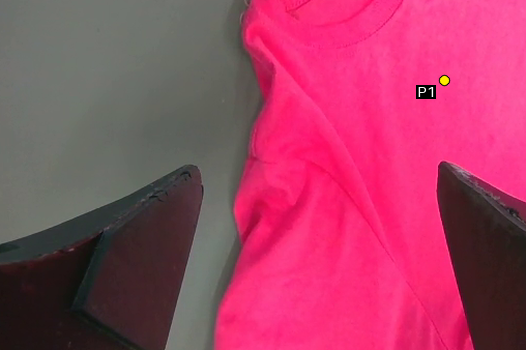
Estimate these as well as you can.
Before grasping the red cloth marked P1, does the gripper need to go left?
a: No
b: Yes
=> a: No
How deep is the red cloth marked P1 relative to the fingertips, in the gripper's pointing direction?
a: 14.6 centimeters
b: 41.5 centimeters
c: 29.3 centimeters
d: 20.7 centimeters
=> a: 14.6 centimeters
